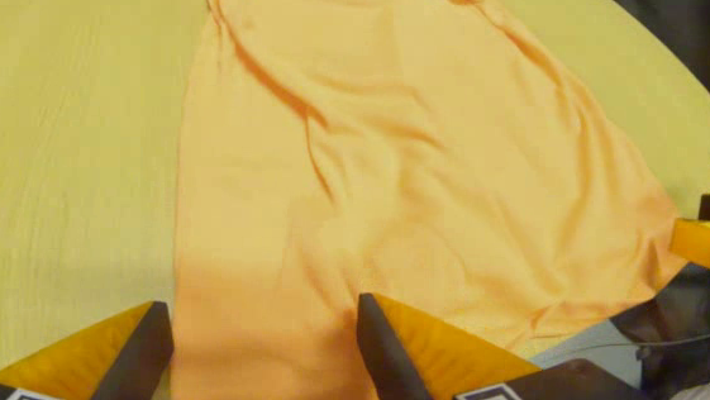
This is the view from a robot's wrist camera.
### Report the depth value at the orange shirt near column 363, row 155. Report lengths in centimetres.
25.3cm

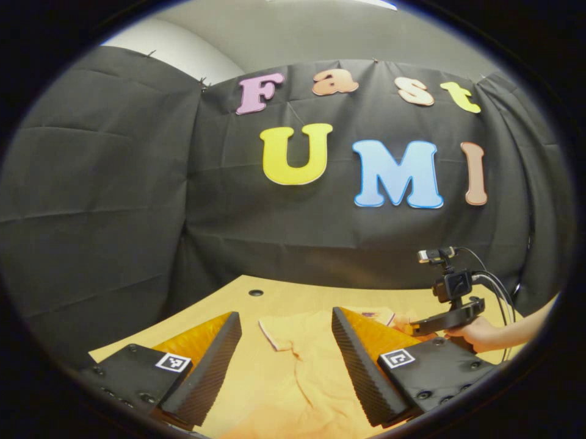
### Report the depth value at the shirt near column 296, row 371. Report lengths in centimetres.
29.6cm

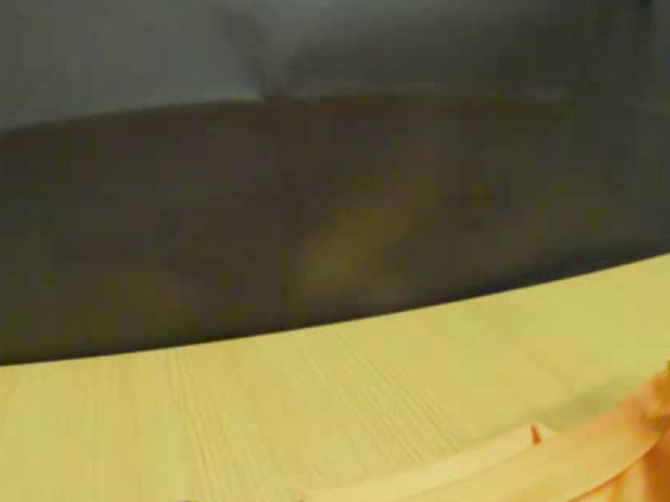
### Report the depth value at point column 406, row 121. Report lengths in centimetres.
37.0cm

